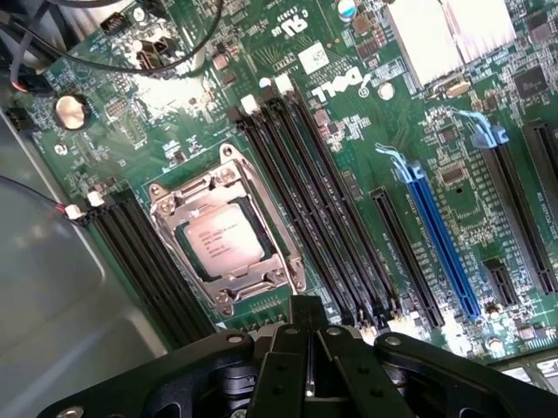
further back: the cpu at <226, 242> or the heatsink at <447, 34>:
the cpu
the surface at <329, 56> vs the surface at <71, 153> nearer camera:
the surface at <329, 56>
the surface at <416, 254> vs the surface at <224, 347> nearer:
the surface at <224, 347>
